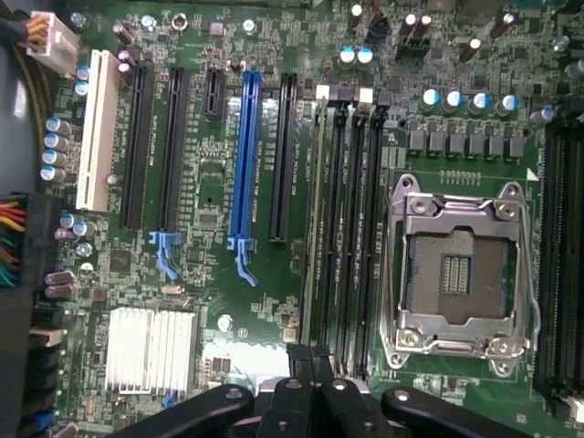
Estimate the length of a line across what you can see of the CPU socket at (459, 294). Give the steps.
Physical span ~ 8.2 cm
Edges: (455, 355), (468, 197)
Apparent span = sqrt((468 - 455)**2 + (355 - 197)**2) = 159 px
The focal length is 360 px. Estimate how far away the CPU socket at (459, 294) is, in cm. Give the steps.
Depth = focal length * physical span / apparent span = 360 * 8.2 / 159 = 18.6 cm
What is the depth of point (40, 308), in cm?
19.5
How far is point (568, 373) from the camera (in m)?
0.183
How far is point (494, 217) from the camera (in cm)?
18.7
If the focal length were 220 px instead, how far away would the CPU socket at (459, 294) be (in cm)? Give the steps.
Depth = focal length * physical span / apparent span = 220 * 8.2 / 159 = 11.3 cm
